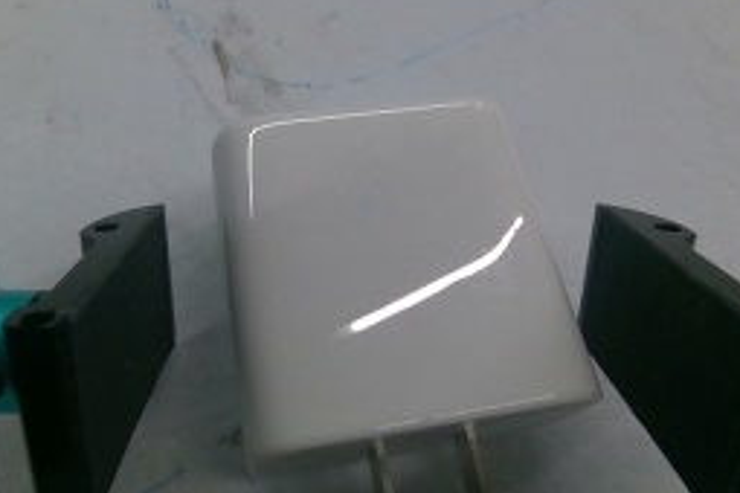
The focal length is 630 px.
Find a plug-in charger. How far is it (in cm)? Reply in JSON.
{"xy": [410, 337], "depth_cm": 8.1}
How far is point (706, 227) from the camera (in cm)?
12.4
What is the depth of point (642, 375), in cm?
8.2
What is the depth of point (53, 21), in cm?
13.5
